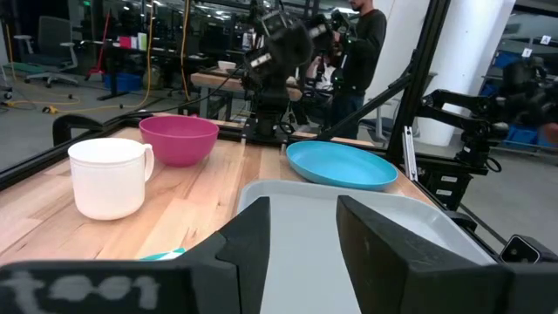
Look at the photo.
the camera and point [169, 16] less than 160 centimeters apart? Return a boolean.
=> false
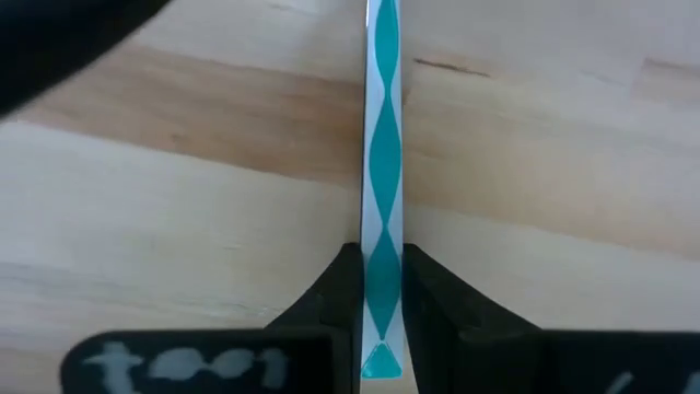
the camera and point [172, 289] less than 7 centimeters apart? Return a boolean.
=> false
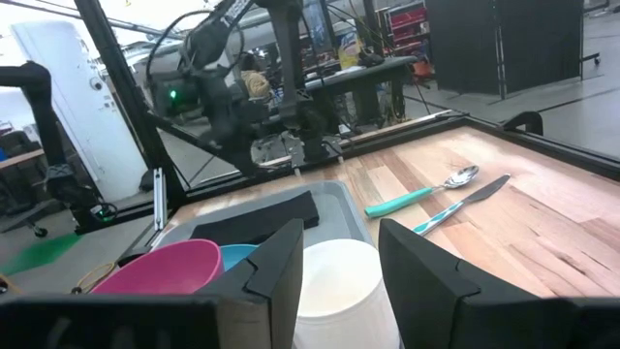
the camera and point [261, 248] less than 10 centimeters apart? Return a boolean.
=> true
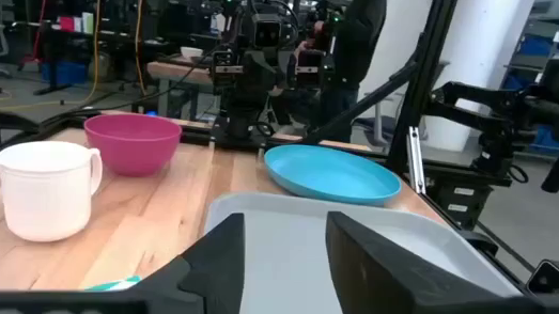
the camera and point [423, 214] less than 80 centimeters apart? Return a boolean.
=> true
